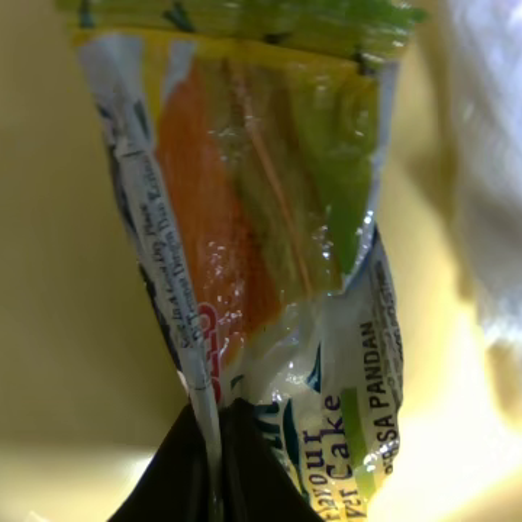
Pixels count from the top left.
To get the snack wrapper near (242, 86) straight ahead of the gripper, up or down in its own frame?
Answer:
Up
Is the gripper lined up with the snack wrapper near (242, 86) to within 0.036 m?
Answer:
No
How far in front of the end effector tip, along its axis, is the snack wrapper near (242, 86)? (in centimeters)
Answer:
1.4 cm
